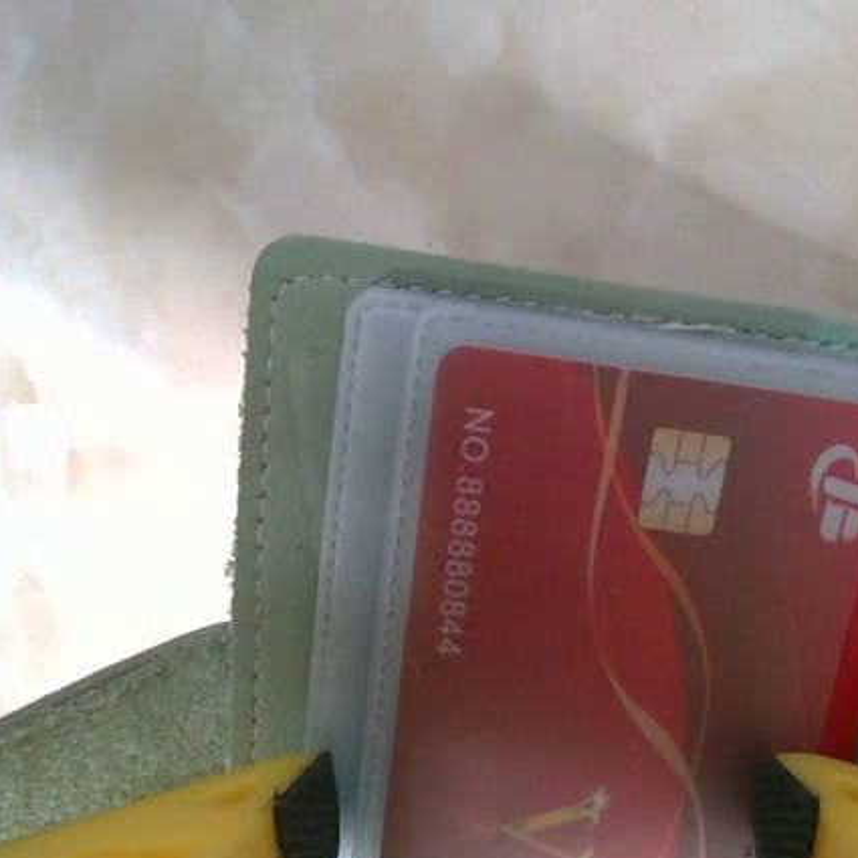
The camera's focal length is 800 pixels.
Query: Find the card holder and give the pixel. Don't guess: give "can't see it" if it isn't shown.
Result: (285, 465)
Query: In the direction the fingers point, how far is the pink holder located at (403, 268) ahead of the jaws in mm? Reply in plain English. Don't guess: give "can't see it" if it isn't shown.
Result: can't see it
